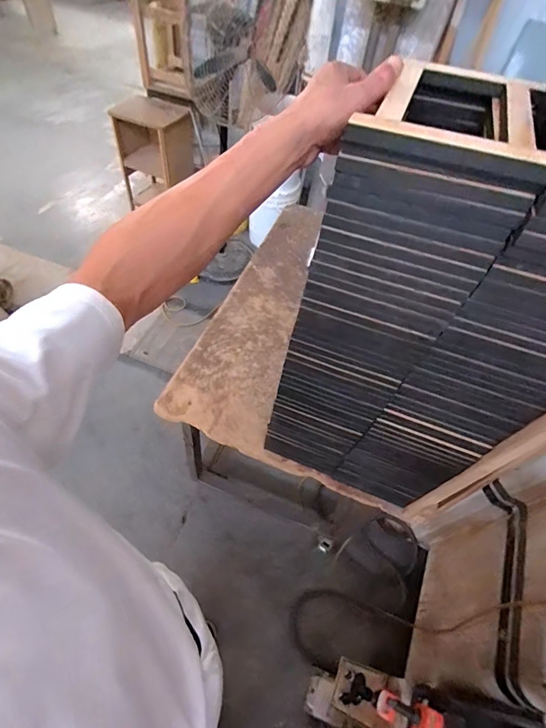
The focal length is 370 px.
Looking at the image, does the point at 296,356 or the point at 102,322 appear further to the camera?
the point at 296,356

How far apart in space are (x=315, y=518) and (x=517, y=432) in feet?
3.29

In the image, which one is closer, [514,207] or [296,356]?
[514,207]

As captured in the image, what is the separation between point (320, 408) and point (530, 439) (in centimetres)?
31.7

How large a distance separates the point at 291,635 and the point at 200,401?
1.03m

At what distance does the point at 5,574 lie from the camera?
0.18m

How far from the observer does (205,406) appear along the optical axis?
3.237 ft

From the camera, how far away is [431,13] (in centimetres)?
196.5

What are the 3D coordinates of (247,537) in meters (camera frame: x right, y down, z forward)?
(-0.106, 0.699, 1.437)

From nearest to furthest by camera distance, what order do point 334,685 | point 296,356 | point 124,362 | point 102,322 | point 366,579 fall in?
point 102,322, point 296,356, point 334,685, point 366,579, point 124,362

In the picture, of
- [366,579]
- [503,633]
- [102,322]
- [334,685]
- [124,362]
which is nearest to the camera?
[102,322]

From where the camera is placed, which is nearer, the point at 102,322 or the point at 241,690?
the point at 102,322

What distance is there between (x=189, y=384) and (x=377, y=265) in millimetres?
705

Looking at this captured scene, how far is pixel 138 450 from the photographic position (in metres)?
1.57

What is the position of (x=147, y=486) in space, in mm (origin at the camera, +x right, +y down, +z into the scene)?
(-531, 518, 1504)

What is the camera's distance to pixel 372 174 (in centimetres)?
38.7

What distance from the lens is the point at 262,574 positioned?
141.6 cm

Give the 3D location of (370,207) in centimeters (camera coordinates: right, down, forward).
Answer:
(10.1, -16.2, 41.1)

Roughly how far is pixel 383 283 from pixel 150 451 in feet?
4.56

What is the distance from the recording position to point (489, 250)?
1.325ft

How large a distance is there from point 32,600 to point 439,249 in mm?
462

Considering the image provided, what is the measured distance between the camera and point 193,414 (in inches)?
38.45

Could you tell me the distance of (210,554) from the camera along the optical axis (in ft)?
4.62
